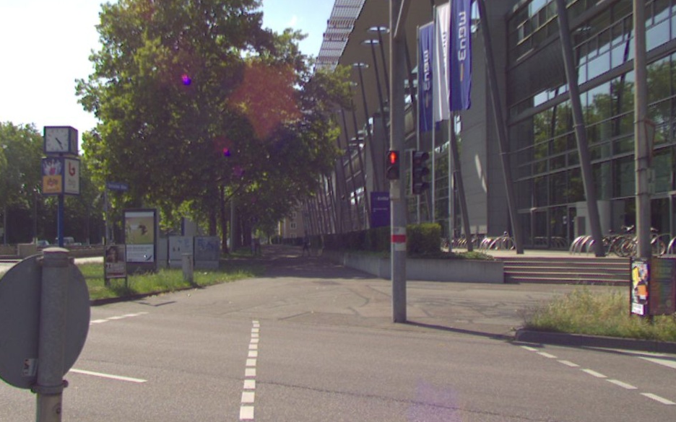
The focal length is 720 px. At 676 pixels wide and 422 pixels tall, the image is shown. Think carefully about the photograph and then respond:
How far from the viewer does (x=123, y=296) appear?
58.9 feet

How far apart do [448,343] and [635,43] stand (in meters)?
5.55

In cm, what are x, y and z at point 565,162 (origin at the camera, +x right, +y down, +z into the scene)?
(1272, -266, 4241)

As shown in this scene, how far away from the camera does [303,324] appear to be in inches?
529

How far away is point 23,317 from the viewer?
14.0 meters

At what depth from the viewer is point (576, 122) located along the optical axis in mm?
26165

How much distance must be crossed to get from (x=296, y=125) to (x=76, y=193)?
15866 mm

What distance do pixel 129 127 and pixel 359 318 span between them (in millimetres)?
23885

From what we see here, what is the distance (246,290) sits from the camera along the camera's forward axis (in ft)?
66.9

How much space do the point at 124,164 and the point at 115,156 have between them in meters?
0.65

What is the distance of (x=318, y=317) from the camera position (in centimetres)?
1438

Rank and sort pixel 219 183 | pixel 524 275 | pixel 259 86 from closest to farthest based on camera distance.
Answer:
pixel 524 275 < pixel 259 86 < pixel 219 183

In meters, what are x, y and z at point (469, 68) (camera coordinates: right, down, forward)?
(4.59, -4.91, 26.16)

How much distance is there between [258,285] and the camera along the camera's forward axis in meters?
22.1

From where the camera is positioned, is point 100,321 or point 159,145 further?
point 159,145

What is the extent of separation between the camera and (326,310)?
50.3 feet

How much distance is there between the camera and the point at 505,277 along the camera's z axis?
2339 cm

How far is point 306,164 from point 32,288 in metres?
17.9

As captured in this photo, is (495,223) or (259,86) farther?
(495,223)

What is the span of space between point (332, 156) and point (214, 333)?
3011 cm

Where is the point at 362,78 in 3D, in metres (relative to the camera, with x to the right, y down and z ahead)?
(2.30, -12.87, 73.20)

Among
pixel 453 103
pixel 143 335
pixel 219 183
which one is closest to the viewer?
pixel 143 335

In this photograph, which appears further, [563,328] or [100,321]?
[100,321]
